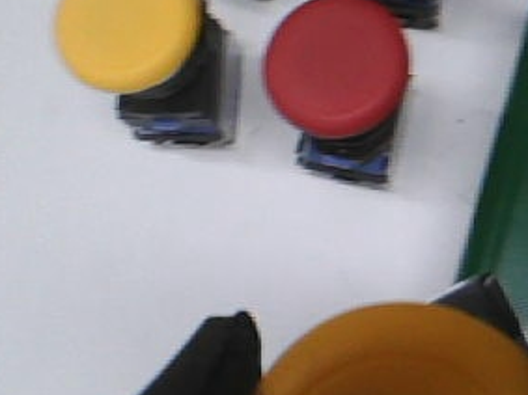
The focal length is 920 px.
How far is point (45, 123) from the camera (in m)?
0.317
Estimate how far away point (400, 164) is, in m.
0.307
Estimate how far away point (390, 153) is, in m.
0.283
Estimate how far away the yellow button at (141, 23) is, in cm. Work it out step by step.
True span ≈ 3.7 cm
Opposite edges: (56, 23), (200, 23)
Span in the image = 200 - 56 = 144 px
Depth = focal length × true span / span in the image = 920 × 3.7 / 144 = 23.6 cm
